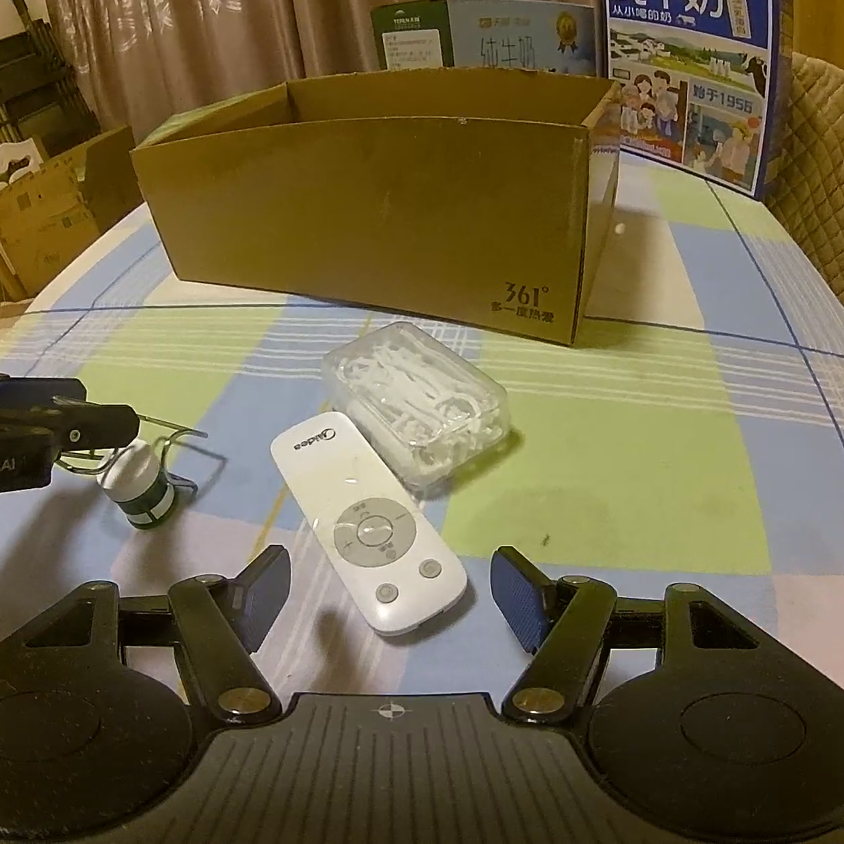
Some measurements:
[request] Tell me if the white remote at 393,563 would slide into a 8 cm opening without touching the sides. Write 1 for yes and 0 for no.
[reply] 1
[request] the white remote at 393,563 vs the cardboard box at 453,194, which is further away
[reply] the cardboard box
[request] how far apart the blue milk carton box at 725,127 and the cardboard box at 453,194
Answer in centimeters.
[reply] 43.8 cm
